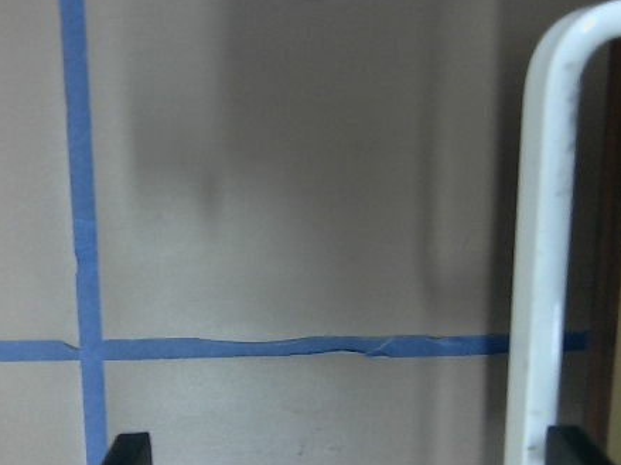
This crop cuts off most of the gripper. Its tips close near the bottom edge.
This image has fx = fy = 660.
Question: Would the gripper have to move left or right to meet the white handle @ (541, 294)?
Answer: Right.

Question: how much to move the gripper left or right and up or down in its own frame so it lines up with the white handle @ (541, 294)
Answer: Right 5.3cm / up 3.3cm.

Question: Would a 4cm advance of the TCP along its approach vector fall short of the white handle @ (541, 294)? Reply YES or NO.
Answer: NO.

